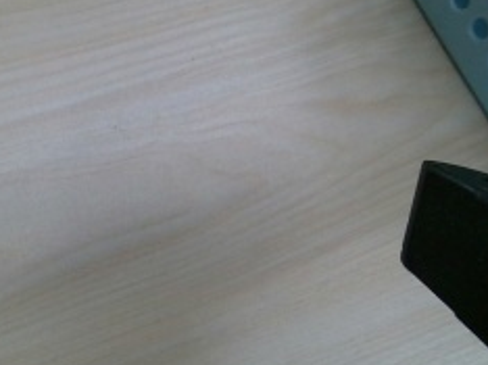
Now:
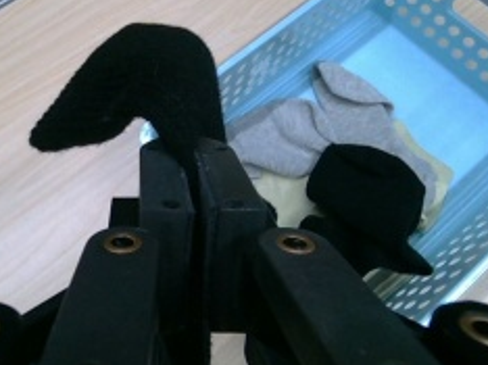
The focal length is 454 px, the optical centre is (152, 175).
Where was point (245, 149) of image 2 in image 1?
out of view
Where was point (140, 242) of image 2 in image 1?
on the gripper
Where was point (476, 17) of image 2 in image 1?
out of view
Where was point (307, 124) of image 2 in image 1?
out of view
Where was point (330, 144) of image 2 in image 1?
out of view
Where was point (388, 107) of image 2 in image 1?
out of view
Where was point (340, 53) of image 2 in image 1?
out of view
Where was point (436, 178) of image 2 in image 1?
out of view
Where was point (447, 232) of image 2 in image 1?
out of view
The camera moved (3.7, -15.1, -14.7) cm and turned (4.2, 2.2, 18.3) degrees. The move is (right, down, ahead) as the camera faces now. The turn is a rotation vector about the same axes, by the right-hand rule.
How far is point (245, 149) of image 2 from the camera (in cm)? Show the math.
Match in image 1: out of view, so can't triangulate
Depth ≈ 37.3 cm
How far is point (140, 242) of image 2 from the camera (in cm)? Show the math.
Match in image 1: it moves with the camera, so can't triangulate
Depth ≈ 7.7 cm
